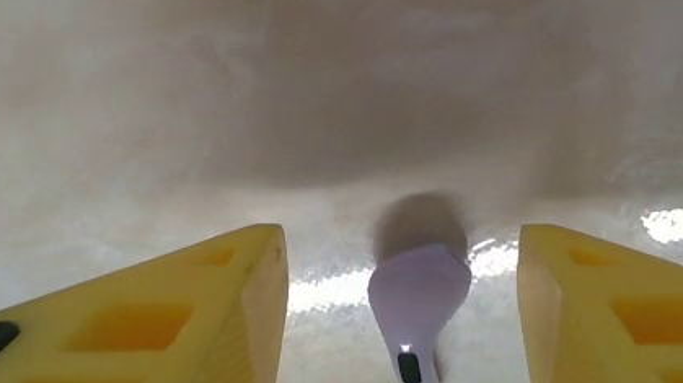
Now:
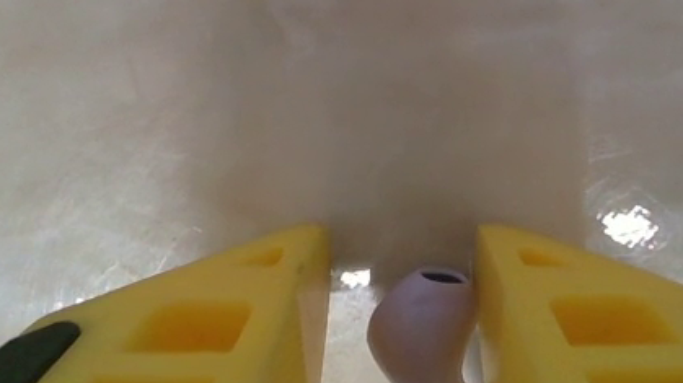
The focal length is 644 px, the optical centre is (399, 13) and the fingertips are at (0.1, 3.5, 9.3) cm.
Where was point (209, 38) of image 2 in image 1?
[167, 77]
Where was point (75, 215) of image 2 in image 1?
[75, 230]
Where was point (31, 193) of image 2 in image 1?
[37, 212]
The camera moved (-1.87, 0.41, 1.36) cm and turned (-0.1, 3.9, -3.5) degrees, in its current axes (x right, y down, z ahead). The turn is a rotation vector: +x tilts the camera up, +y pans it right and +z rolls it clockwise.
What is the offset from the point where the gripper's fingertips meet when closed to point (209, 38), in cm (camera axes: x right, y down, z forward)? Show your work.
In image 1: (167, 77)
Lens distortion: small
With the camera's turn undone = (167, 77) rotated by (0.1, -3.9, 3.5) degrees = (113, 62)
Shift in x = 113 − 209 = -96 px
Pixels from centre = 113 − 399 = -286 px
Depth = (focal length × move right − pixels from centre × move ahead) ÷ shift = (644 × (-1.87) − (-286) × 1.36) ÷ (-96) = (-1204.28 − (-388.96)) ÷ (-96) = -815.32 ÷ (-96) = 8.5 cm
Right of the camera = (x − centre x) × depth ÷ focal length = (209 − 399) × 8.5 ÷ 644 = -2.5 cm
Down from the camera = (y − centre y) × depth ÷ focal length = (38 − 13) × 8.5 ÷ 644 = 0.3 cm
Offset = (right, down, depth) − fingertips = (-2.5, 0.3, 8.5) − (0.1, 3.5, 9.3) = (-2.6, -3.2, -0.8) cm
Would closing now pinch that exact spot? no
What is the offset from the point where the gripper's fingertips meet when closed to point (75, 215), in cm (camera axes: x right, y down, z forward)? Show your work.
In image 1: (75, 230)
Lens distortion: small
With the camera's turn undone = (75, 230) rotated by (0.1, -3.9, 3.5) degrees = (5, 215)
Shift in x = 5 − 75 = -70 px
Pixels from centre = 5 − 399 = -394 px
Depth = (focal length × move right − pixels from centre × move ahead) ÷ shift = (644 × (-1.87) − (-394) × 1.36) ÷ (-70) = (-1204.28 − (-535.84)) ÷ (-70) = -668.44 ÷ (-70) = 9.5 cm
Right of the camera = (x − centre x) × depth ÷ focal length = (75 − 399) × 9.5 ÷ 644 = -4.8 cm
Down from the camera = (y − centre y) × depth ÷ focal length = (215 − 13) × 9.5 ÷ 644 = 3.0 cm
Offset = (right, down, depth) − fingertips = (-4.8, 3.0, 9.5) − (0.1, 3.5, 9.3) = (-4.9, -0.5, 0.2) cm
Would closing now pinch that exact spot? maybe
